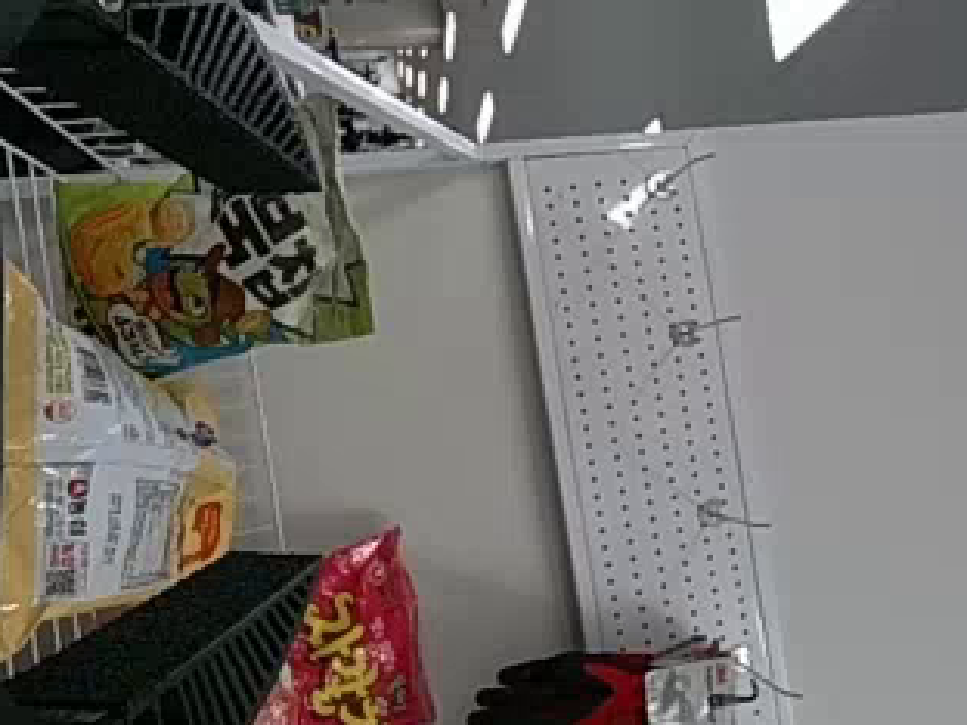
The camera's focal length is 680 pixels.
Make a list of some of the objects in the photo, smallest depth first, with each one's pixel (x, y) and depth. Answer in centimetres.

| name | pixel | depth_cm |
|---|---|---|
| green snack bag | [168, 274] | 43.9 |
| metal hook | [711, 512] | 66.0 |
| metal hook | [686, 333] | 66.5 |

